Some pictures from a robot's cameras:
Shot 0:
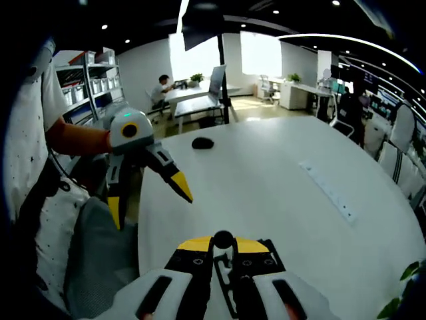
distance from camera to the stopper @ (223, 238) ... 0.11 meters
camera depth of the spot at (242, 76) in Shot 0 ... 3.86 meters
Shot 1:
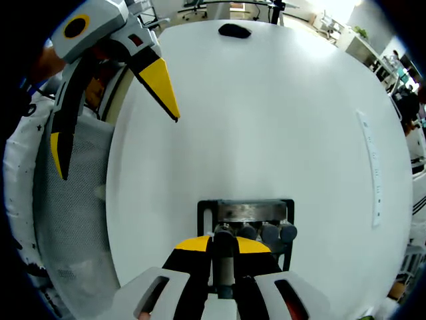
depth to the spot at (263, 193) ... 0.19 meters
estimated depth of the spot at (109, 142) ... 0.22 meters
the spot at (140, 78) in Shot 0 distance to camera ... 2.89 meters
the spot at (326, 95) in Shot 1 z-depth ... 0.22 meters
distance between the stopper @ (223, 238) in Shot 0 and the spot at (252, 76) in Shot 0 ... 5.09 meters
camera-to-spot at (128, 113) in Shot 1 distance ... 0.23 meters
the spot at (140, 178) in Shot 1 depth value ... 0.20 meters
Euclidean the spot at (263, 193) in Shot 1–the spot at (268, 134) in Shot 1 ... 0.09 meters
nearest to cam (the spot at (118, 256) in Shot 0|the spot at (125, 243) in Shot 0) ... The spot at (118, 256) in Shot 0
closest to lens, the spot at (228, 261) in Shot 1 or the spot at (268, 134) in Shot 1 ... The spot at (228, 261) in Shot 1
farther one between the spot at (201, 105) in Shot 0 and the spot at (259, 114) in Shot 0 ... The spot at (259, 114) in Shot 0
